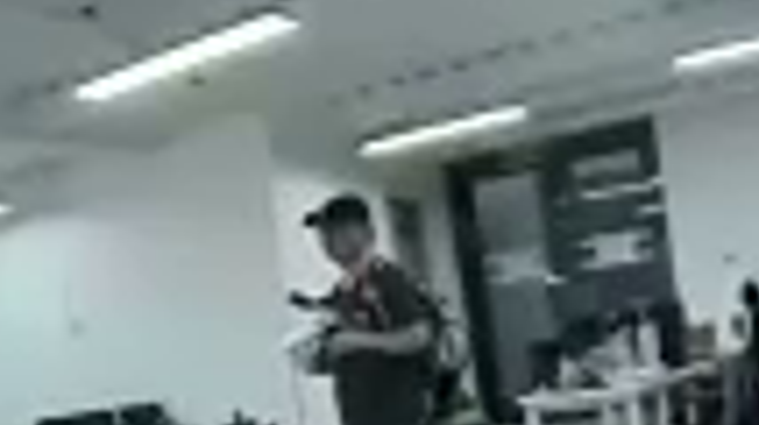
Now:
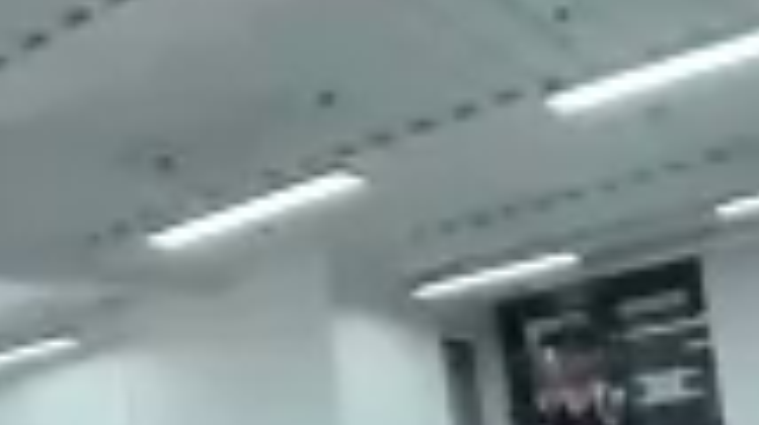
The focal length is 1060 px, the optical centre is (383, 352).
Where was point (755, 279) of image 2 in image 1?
[710, 140]
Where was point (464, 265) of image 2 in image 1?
[409, 122]
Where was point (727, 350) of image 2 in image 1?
[680, 212]
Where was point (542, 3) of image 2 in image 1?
out of view
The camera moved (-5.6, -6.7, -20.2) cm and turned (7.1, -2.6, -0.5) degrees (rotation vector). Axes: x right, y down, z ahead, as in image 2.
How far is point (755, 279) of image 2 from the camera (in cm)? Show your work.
Match in image 1: (710, 140)
Lens distortion: too large to triangulate
Depth by eye ≈ 512.2 cm
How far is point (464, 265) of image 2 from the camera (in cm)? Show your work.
Match in image 1: (409, 122)
Lens distortion: small
Corrected for the turn = (409, 122) rotated by (-7.1, 2.6, 0.5) degrees = (458, 257)
Parallax in y = 257 − 265 = -8 px, too small to triangulate
Depth by eye ≈ 516.0 cm
